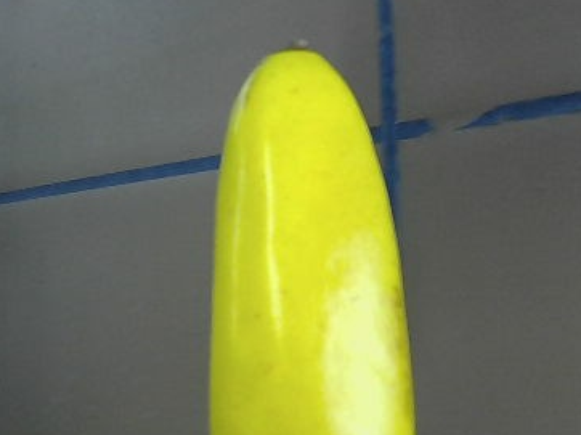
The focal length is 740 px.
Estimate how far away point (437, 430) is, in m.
0.39
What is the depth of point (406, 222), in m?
0.41
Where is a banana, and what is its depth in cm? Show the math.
Location: (310, 390)
Opposite edges: (212, 339), (407, 334)
Size in the image = √((407 - 212)² + (339 - 334)²) = 195 px
True size ≈ 3.5 cm
Distance = focal length · true size / size in the image = 740 · 3.5 / 195 = 13.3 cm
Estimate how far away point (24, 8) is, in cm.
64.8
